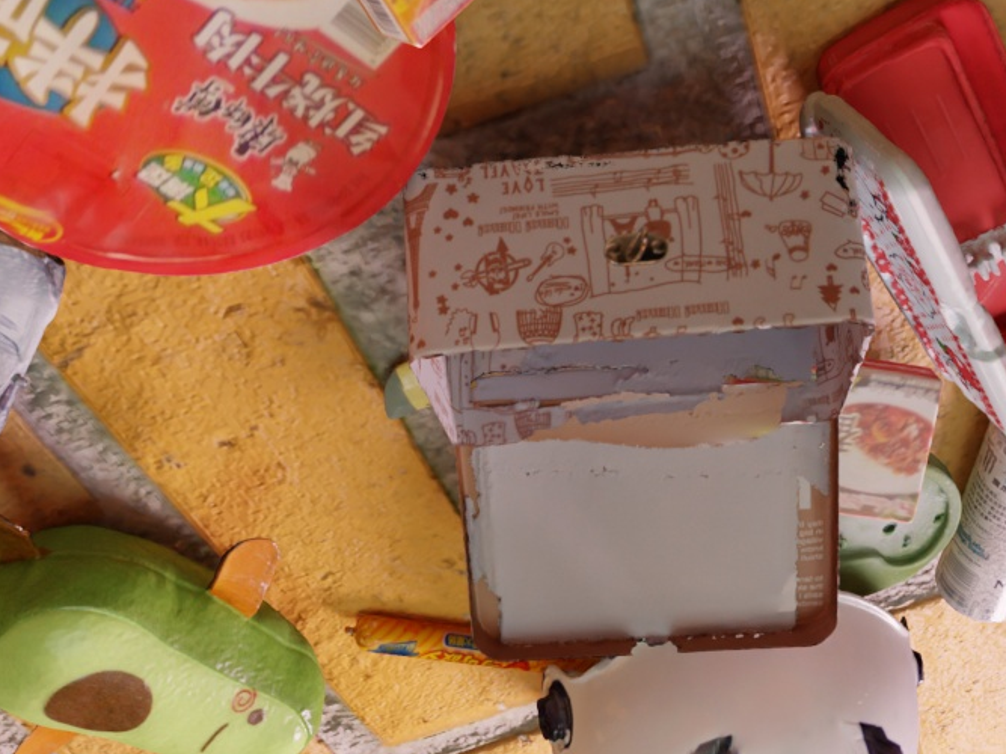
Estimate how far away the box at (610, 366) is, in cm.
60.3
